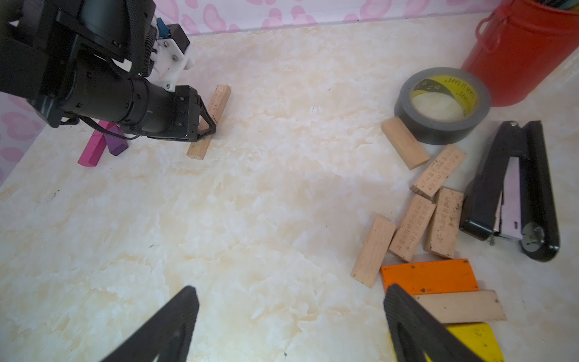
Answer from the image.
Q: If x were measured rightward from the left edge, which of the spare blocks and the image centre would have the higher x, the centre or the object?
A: the object
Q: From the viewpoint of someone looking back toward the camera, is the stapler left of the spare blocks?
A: yes
